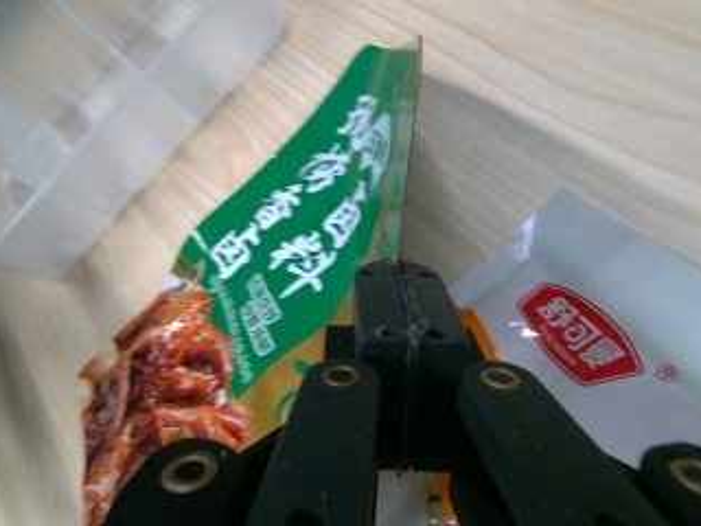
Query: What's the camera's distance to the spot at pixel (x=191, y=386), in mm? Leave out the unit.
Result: 194
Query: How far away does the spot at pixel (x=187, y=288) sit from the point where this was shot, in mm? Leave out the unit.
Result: 222
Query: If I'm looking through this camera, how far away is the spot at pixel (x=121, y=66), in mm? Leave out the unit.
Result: 332
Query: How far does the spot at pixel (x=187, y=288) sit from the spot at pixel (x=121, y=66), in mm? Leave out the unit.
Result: 205
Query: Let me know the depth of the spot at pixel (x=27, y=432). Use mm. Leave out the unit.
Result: 253
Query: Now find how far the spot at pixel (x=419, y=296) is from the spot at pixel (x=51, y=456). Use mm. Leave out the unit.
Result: 242
